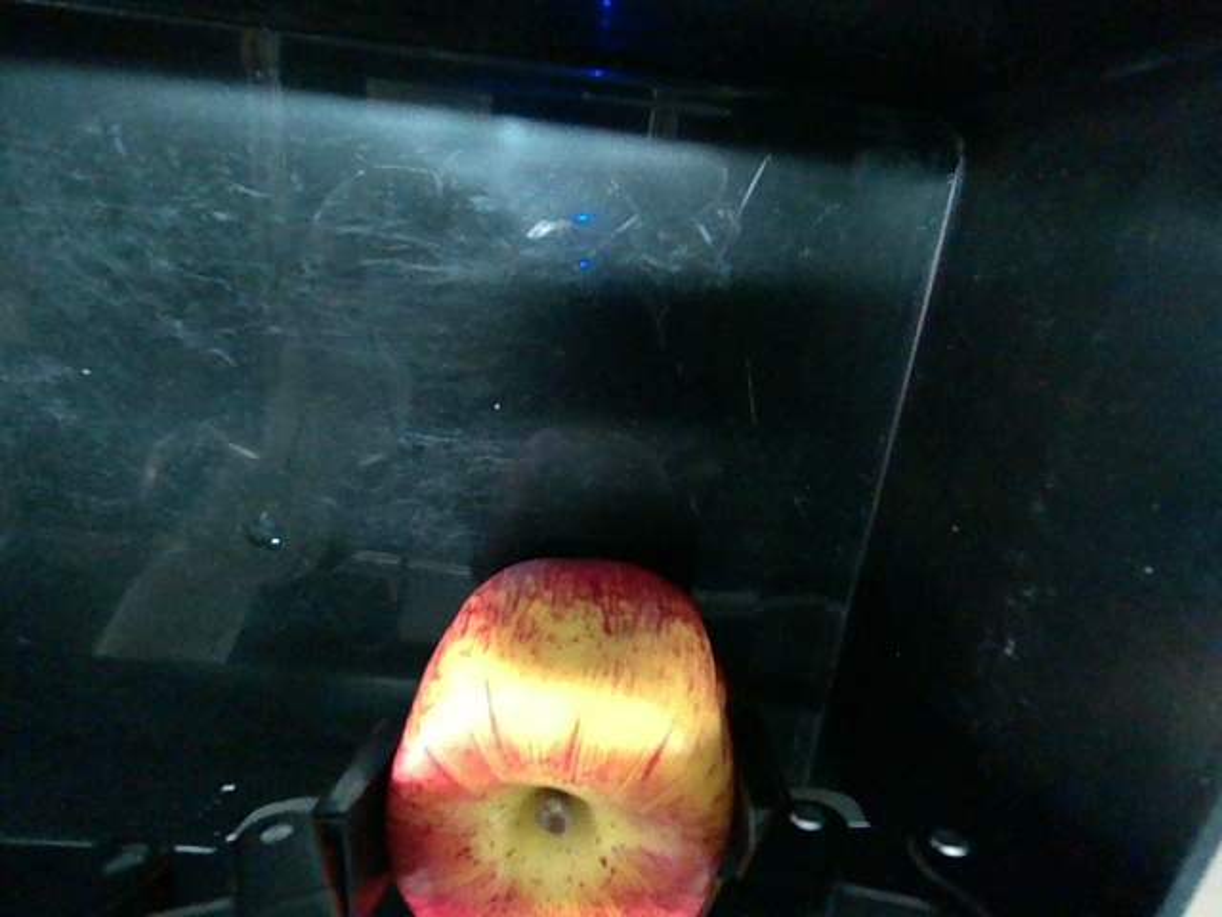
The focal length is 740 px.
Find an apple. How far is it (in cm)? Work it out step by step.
Position in the image: (560, 755)
Opposite edges: (401, 738), (730, 738)
Apparent size = 730 - 401 = 329 px
Physical size ≈ 5.9 cm
Distance = focal length * physical size / apparent size = 740 * 5.9 / 329 = 13.3 cm
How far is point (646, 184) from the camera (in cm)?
15.3
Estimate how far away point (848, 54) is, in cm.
12.4
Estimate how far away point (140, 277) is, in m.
0.159
